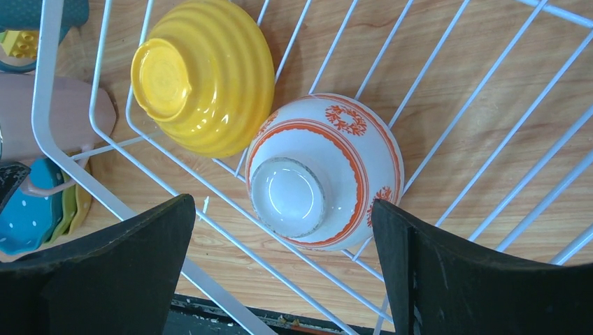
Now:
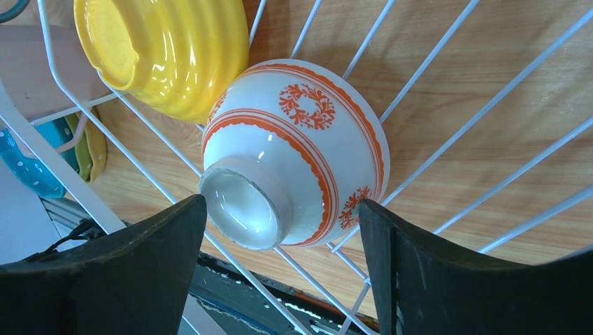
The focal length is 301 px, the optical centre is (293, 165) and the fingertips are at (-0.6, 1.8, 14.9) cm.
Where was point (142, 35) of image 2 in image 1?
[197, 75]
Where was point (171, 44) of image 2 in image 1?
[218, 83]
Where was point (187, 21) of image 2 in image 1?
[232, 68]
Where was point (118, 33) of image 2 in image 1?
[172, 75]
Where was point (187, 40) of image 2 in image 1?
[231, 81]
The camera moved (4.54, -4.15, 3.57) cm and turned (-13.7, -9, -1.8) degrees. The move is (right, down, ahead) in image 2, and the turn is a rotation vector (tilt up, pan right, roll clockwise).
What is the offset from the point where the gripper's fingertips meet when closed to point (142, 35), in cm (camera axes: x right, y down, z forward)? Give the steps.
In image 1: (197, 75)
Lens distortion: small
Corrected for the turn = (197, 75) rotated by (13.7, 9, 1.8) degrees = (244, -8)
Disparity in x = 244 - 142 = 102 px
Pixels from centre = 244 - 293 = -49 px
Depth = (focal length × move right - pixels from centre × move ahead) / disparity = (301 × 4.54 - (-49) × 3.57) / 102 = (1366.54 - (-174.93)) / 102 = 1541.47 / 102 = 15.1 cm
Right of the camera = (x - centre x) × depth / focal length = (142 - 293) × 15.1 / 301 = -7.6 cm
Down from the camera = (y - centre y) × depth / focal length = (35 - 165) × 15.1 / 301 = -6.5 cm
From the fingertips = (right, down, depth) - fingertips = (-7.6, -6.5, 15.1) - (-0.6, 1.8, 14.9) = (-7.0, -8.3, 0.2) cm
Between the fingers? no
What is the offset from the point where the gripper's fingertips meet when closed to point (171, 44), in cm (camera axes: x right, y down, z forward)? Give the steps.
In image 1: (218, 83)
Lens distortion: small
Corrected for the turn = (218, 83) rotated by (13.7, 9, 1.8) degrees = (266, 0)
Disparity in x = 266 - 171 = 95 px
Pixels from centre = 266 - 293 = -27 px
Depth = (focal length × move right - pixels from centre × move ahead) / disparity = (301 × 4.54 - (-27) × 3.57) / 95 = (1366.54 - (-96.39)) / 95 = 1462.93 / 95 = 15.4 cm
Right of the camera = (x - centre x) × depth / focal length = (171 - 293) × 15.4 / 301 = -6.2 cm
Down from the camera = (y - centre y) × depth / focal length = (44 - 165) × 15.4 / 301 = -6.2 cm
From the fingertips = (right, down, depth) - fingertips = (-6.2, -6.2, 15.4) - (-0.6, 1.8, 14.9) = (-5.6, -8.0, 0.5) cm
Between the fingers? no
